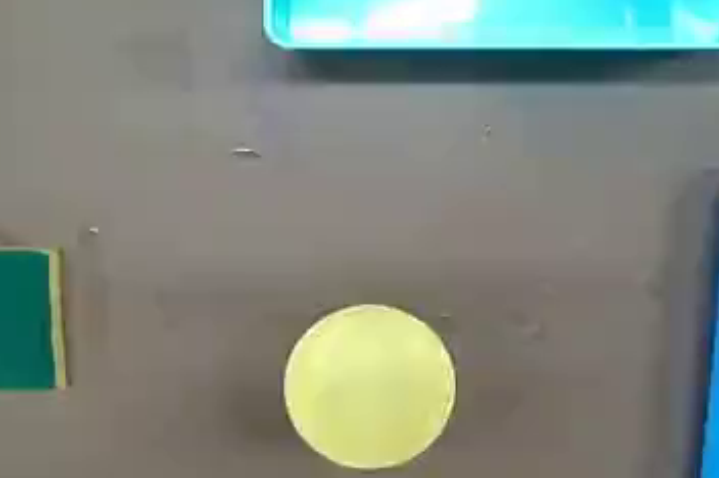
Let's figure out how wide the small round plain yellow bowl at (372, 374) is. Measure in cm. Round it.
I'd say 12 cm.
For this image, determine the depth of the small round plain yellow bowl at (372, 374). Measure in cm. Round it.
The camera is 55 cm from the small round plain yellow bowl at (372, 374).
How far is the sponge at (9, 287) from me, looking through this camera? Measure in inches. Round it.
It's 23 in away.
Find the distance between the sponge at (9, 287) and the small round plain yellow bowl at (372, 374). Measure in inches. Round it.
About 11 in apart.
